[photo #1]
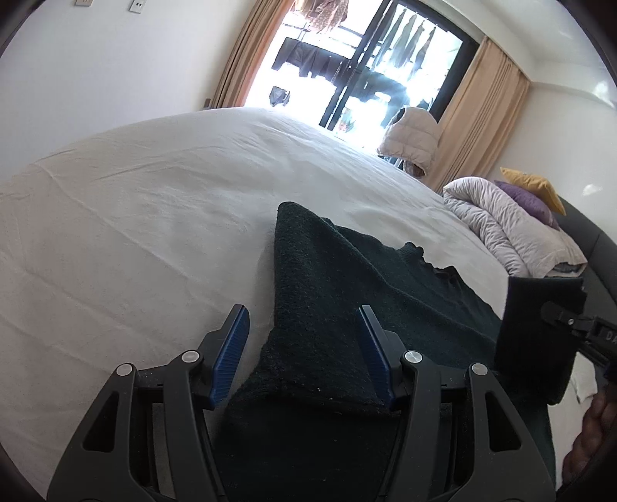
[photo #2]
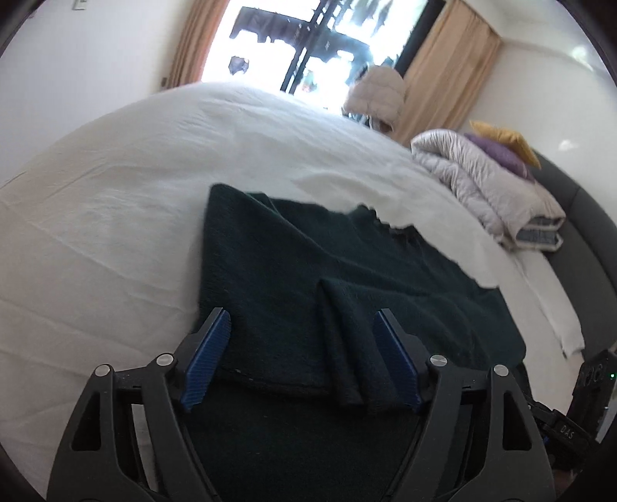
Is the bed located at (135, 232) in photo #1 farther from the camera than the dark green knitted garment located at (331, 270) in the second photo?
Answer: nope
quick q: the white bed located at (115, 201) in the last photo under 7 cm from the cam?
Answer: nope
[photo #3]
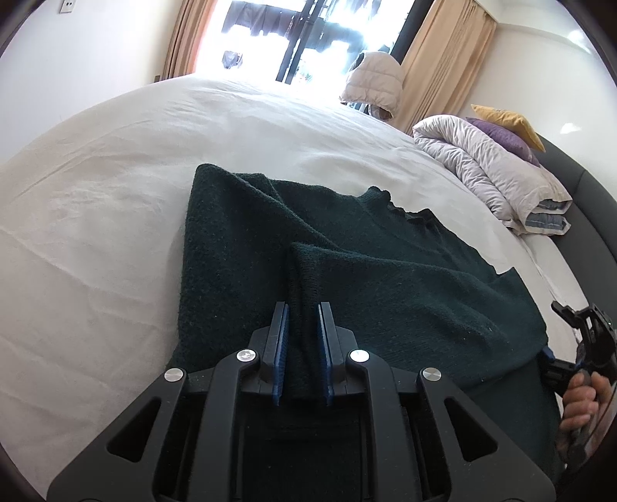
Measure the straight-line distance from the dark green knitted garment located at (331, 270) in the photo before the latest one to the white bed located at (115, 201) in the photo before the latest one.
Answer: about 20 cm
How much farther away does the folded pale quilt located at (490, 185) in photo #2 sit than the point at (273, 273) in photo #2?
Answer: about 65 cm
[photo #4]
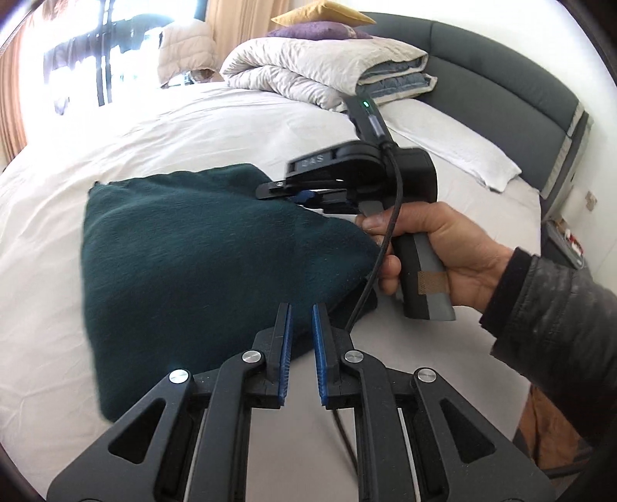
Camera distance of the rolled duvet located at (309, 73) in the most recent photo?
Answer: about 76 cm
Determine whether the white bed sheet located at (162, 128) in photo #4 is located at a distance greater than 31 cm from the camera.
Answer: yep
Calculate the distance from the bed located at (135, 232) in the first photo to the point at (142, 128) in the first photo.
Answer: about 24 cm
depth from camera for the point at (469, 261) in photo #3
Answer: about 27 cm
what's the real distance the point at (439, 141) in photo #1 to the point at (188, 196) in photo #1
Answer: about 241 cm
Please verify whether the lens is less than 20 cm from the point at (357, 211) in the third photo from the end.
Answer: nope
